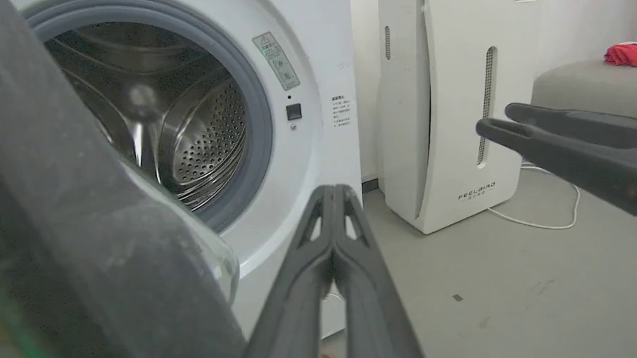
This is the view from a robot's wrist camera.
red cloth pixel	(636, 55)
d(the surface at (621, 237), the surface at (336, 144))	87 centimeters
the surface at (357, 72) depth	105 centimeters
